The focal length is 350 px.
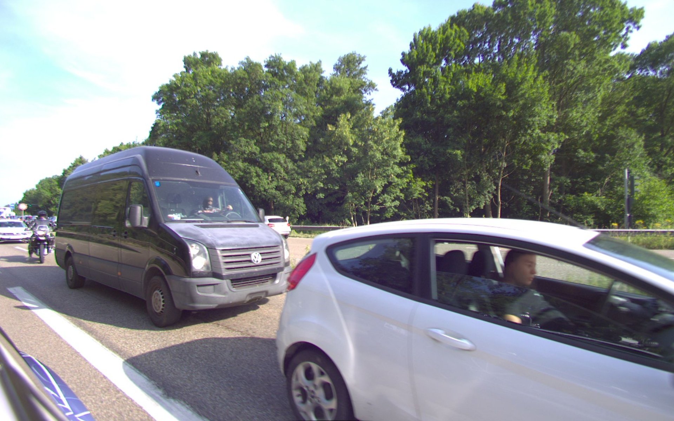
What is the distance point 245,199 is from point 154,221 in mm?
1755

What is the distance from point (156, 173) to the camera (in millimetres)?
5426

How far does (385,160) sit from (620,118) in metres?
34.2

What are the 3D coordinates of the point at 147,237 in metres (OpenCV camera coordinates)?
(-2.59, 0.38, 4.91)

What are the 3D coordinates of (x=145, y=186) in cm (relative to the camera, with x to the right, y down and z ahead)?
(-274, -32, 516)

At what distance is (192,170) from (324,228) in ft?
12.8

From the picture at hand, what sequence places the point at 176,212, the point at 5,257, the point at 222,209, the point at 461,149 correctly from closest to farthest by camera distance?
the point at 176,212 → the point at 222,209 → the point at 5,257 → the point at 461,149

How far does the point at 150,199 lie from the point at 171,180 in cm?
48

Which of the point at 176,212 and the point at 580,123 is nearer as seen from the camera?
the point at 176,212

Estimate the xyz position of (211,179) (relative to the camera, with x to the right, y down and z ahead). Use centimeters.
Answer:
(-209, -50, 606)

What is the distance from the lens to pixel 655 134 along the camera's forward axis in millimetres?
37850

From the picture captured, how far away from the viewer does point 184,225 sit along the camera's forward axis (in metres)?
4.80

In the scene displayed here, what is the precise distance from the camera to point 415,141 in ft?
102

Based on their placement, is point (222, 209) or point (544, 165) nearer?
point (222, 209)

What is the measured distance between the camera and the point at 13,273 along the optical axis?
970 centimetres

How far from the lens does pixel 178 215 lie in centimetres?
513

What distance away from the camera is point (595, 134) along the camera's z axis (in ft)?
116

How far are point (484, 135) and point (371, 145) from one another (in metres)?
14.1

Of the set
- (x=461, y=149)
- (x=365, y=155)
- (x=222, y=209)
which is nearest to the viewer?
(x=222, y=209)

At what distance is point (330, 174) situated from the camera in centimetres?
2792

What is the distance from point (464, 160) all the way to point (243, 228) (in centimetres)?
3146

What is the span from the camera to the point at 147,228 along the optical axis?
4938 millimetres

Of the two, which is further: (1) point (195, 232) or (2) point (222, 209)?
(2) point (222, 209)
